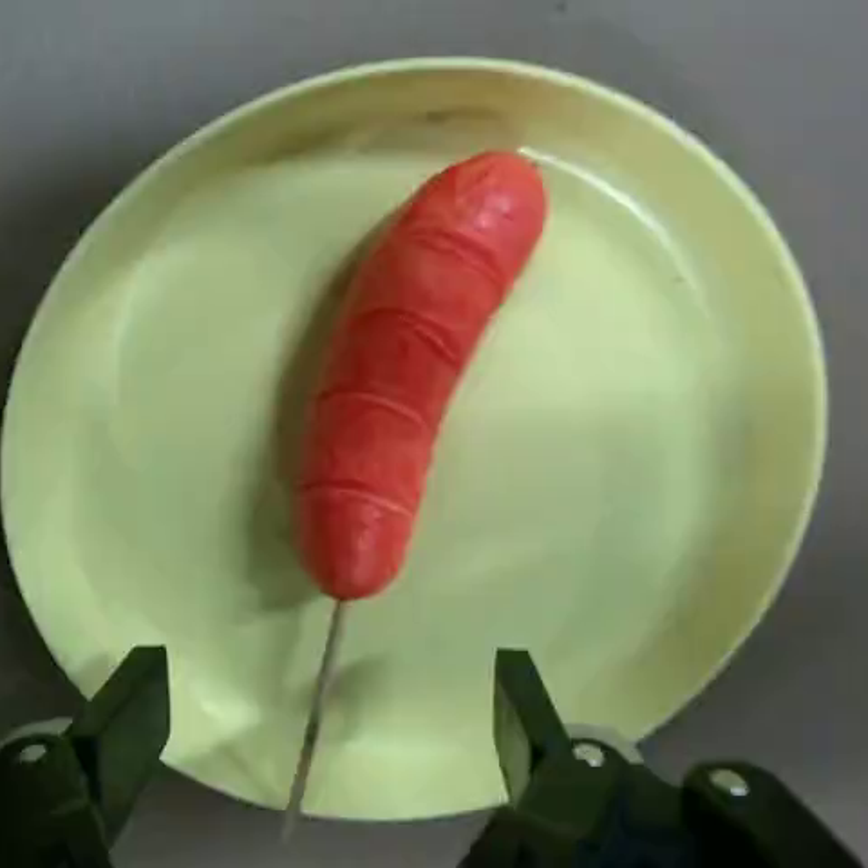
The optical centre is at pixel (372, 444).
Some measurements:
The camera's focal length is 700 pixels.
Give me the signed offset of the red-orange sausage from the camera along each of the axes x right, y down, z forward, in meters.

[0.012, -0.032, 0.142]

